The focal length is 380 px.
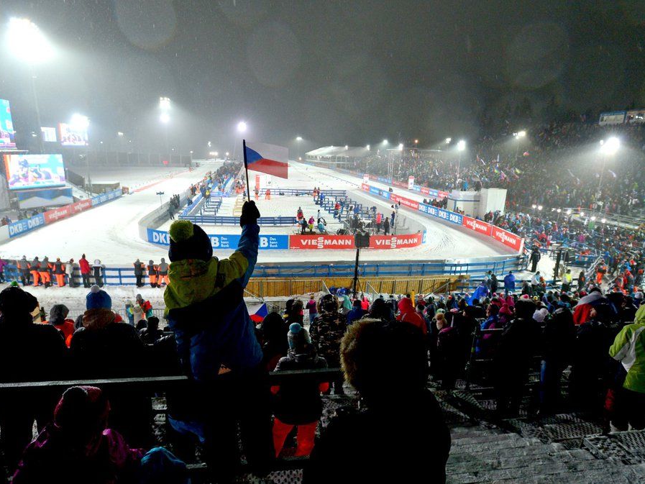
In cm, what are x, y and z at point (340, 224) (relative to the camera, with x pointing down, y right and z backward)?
(-140, 146, -3087)

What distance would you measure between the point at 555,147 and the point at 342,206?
33.6 metres

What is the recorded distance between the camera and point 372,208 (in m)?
34.6

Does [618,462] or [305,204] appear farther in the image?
[305,204]

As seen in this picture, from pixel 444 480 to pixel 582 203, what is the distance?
38.3 metres

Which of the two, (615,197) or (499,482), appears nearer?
(499,482)

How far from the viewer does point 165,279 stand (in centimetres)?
1611

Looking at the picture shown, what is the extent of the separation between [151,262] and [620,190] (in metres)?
36.7

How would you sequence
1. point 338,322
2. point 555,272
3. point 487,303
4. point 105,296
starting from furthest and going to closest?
point 555,272, point 487,303, point 338,322, point 105,296

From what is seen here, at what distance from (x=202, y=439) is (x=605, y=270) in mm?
20340

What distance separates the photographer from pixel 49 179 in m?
35.1

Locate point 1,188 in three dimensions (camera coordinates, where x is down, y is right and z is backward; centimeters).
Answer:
(-461, -2748, -3275)

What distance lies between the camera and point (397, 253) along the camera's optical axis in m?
22.9

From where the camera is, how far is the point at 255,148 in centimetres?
512

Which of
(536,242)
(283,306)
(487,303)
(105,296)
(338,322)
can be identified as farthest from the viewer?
(536,242)

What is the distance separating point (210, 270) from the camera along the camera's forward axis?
7.41ft

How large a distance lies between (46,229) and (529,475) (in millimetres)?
30351

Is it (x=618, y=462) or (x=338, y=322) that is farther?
(x=338, y=322)

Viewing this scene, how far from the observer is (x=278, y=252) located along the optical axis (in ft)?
72.9

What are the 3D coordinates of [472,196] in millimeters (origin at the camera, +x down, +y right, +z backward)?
(-3802, 12565, -31901)

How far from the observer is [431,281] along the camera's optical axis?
17.3 metres

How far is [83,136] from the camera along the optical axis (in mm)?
55581

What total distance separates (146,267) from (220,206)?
20.4 meters
